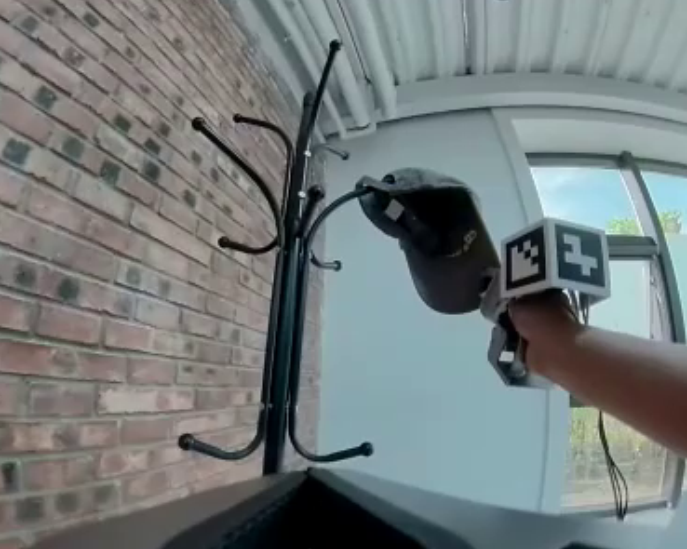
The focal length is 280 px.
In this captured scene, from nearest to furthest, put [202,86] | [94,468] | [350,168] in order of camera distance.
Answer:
[94,468] → [202,86] → [350,168]

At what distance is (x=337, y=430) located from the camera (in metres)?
1.235

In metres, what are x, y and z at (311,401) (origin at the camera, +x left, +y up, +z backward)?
(0.140, -0.585, -1.208)

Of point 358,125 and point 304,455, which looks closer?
point 304,455

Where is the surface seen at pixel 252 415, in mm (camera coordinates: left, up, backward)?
(277, -432, -761)

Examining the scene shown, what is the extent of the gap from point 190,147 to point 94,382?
60.5 cm

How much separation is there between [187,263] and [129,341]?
23.7 cm

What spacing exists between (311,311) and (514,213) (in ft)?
3.837

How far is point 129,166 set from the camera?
1.557ft

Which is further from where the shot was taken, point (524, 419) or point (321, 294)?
point (321, 294)

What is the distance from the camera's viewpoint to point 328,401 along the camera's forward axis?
1.303 m

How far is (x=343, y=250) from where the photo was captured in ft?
5.260

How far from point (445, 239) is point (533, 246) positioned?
0.183 m

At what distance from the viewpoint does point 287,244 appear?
452 millimetres

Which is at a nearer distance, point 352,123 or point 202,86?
point 202,86

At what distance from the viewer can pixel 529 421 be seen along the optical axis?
103.1 centimetres

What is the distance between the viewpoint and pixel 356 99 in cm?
145.7

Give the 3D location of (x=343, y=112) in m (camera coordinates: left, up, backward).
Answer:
(-0.017, 0.957, -1.611)

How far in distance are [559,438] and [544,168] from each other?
6.105ft

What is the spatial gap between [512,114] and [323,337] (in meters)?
1.882

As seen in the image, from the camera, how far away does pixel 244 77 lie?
965mm

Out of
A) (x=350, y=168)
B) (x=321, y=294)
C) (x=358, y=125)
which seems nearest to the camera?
(x=321, y=294)

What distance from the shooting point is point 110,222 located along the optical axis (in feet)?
1.396
